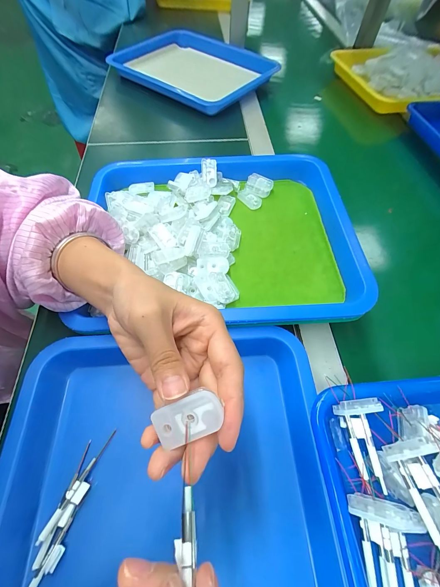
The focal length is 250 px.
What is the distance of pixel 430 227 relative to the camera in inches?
27.59

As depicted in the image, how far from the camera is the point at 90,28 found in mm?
809

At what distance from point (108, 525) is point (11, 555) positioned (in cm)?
7.0

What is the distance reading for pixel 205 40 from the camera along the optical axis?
648 millimetres

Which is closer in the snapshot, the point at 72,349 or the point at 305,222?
the point at 72,349

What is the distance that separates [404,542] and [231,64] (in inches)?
34.53

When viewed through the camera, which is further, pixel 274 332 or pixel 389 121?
pixel 389 121

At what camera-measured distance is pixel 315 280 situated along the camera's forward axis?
0.296 meters

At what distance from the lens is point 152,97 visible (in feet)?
1.833

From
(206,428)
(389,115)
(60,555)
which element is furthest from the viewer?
(389,115)

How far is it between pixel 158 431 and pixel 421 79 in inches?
32.64

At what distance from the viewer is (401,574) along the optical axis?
0.578ft

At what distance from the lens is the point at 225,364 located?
0.147 metres

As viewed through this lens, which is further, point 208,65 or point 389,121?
point 208,65

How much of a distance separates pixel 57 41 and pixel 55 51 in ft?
0.121

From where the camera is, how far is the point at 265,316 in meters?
0.249

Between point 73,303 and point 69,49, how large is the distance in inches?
42.86

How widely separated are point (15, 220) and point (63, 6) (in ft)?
3.220

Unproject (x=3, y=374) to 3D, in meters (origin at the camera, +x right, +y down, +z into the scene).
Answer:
(-0.222, 0.083, 0.259)

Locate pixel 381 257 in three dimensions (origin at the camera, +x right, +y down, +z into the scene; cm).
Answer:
(53.8, -12.1, 84.0)

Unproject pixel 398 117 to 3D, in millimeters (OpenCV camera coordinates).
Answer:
(378, -374, 535)

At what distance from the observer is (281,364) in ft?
0.839

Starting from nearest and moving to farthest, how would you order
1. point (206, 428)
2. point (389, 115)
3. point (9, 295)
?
point (206, 428), point (9, 295), point (389, 115)
